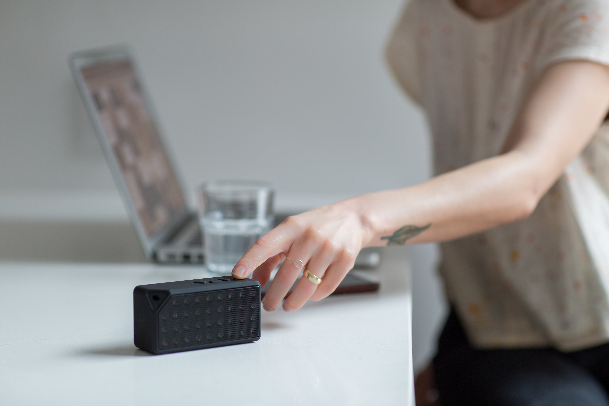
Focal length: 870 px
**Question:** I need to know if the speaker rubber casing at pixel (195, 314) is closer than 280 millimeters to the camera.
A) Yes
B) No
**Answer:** B)

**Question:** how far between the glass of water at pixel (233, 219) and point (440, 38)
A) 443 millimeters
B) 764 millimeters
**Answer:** A)

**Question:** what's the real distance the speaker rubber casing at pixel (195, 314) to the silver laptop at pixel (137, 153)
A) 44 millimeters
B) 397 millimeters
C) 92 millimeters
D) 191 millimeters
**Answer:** B)

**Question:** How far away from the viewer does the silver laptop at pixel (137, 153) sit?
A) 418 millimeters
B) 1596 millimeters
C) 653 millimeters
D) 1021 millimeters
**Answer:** D)

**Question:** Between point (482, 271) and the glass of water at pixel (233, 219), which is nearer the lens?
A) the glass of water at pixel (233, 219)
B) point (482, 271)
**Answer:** A)

